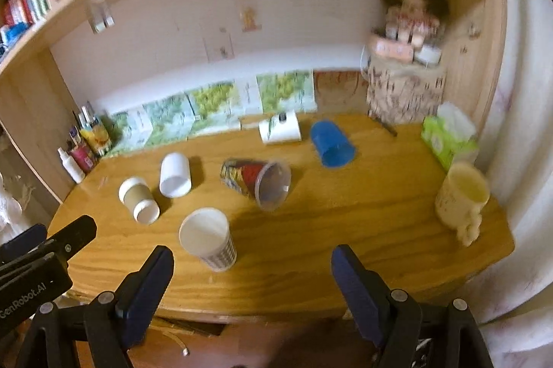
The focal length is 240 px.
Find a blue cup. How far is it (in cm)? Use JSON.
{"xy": [335, 150], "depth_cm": 42.9}
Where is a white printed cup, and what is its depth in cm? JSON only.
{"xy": [204, 235], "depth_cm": 30.6}
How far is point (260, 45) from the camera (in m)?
0.528
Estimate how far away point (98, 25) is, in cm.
44.3
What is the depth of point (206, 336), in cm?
81.9
